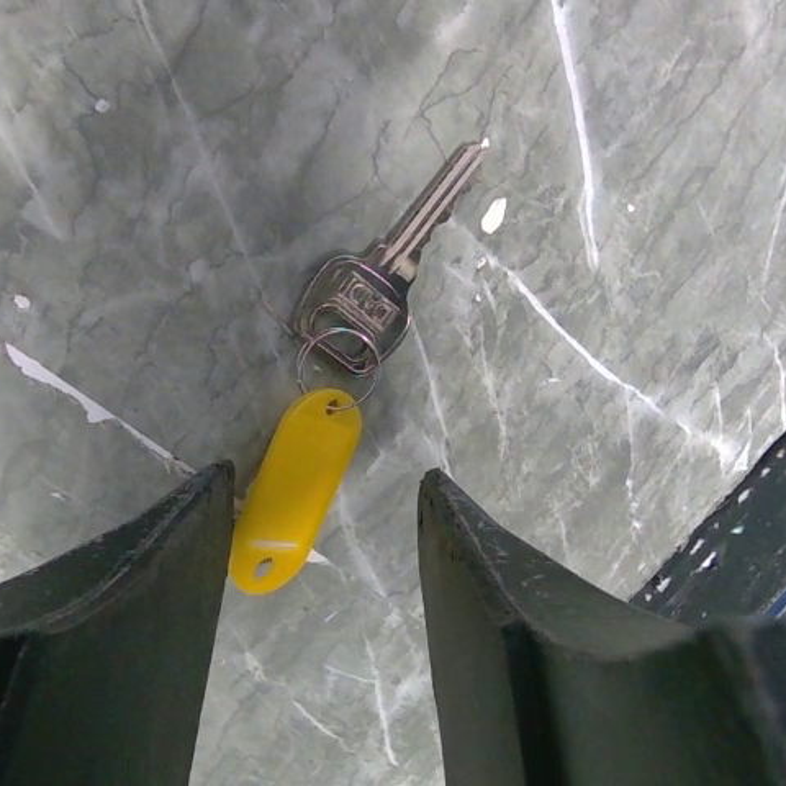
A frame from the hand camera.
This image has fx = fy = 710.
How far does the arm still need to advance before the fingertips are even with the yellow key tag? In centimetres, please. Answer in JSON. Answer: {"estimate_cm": 0.6}
